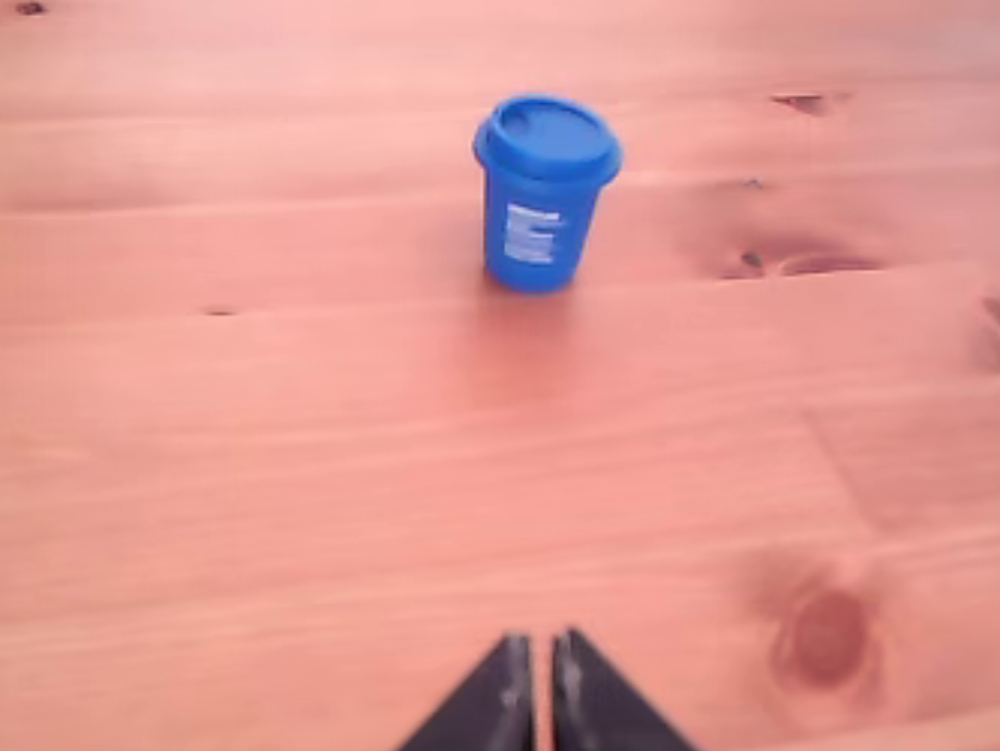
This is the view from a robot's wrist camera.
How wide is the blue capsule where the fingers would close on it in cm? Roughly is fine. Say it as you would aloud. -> Three centimetres.
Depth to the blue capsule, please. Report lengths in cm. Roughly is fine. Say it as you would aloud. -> Thirty-two centimetres.
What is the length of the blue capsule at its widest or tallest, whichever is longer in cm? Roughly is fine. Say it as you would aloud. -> Five centimetres.
